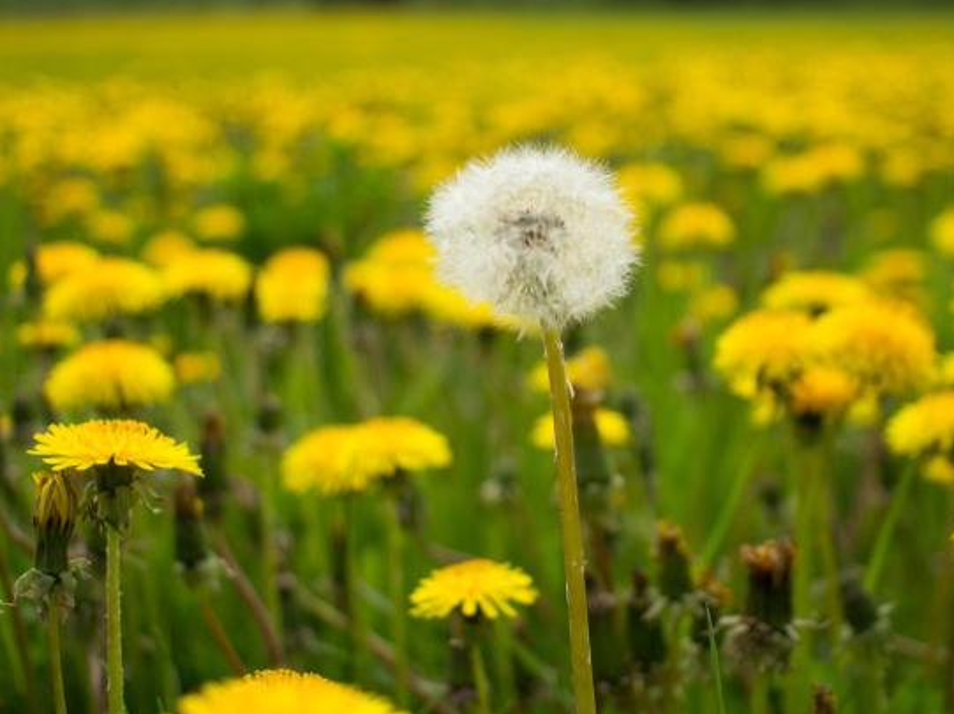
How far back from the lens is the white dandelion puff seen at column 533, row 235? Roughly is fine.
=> 383 millimeters
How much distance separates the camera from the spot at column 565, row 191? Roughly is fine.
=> 388 millimeters
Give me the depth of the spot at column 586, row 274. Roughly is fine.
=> 384 millimeters
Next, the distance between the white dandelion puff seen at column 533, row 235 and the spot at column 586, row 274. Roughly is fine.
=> 13 millimeters
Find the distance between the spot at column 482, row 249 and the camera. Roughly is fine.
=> 385 millimeters
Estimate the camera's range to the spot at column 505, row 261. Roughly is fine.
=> 381 millimeters
